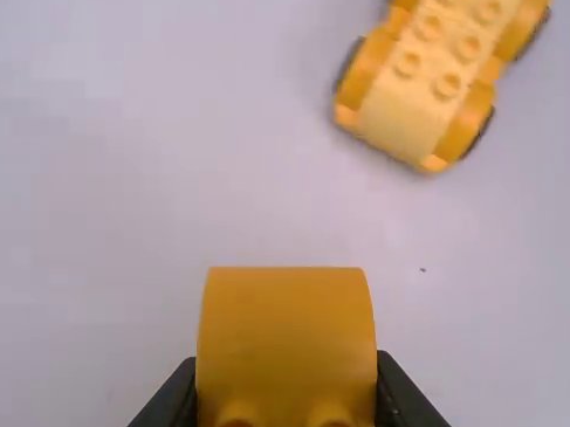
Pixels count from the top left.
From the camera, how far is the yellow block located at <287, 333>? 8.5 centimeters
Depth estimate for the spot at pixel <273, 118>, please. 20.5 centimeters
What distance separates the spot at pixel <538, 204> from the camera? 19.7 centimeters
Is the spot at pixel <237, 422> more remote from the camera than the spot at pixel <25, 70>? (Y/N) N
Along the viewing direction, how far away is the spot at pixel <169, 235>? 20.2 centimeters
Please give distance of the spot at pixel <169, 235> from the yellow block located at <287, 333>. 12.9 centimeters
